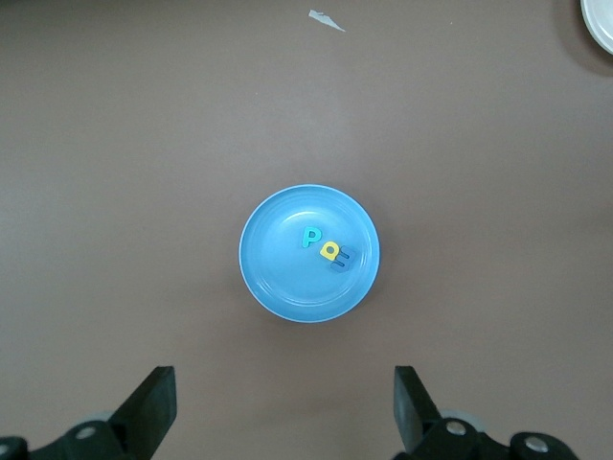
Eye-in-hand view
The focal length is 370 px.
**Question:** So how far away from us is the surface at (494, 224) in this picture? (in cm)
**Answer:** about 54.7 cm

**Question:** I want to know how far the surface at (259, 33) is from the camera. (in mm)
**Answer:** about 510 mm

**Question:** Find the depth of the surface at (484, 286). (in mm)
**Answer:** about 557 mm

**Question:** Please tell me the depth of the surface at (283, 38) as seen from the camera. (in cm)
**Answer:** about 51.1 cm

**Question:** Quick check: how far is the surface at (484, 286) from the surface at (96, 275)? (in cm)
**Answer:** about 57.9 cm

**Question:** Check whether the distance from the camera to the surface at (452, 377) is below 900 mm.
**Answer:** yes

